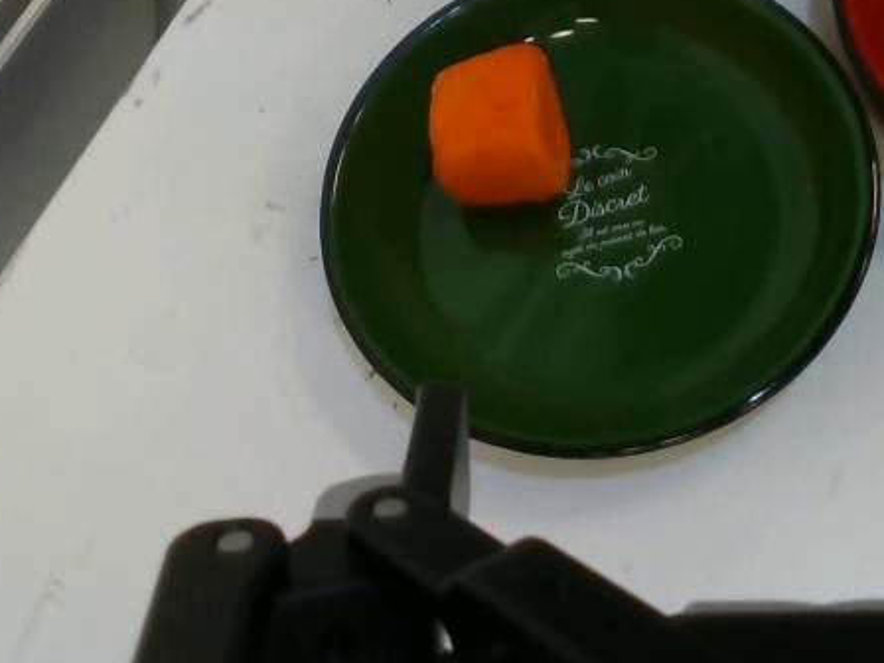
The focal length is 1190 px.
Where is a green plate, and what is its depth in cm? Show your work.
Pixel: (618, 316)
Endpoints: (322, 208), (877, 208)
Apparent span = 877 − 322 = 555 px
Physical span ≈ 22.3 cm
Distance = focal length × physical span ÷ apparent span = 1190 × 22.3 ÷ 555 = 47.8 cm
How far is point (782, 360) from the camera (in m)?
0.437
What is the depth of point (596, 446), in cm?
43.6
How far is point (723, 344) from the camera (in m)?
0.465
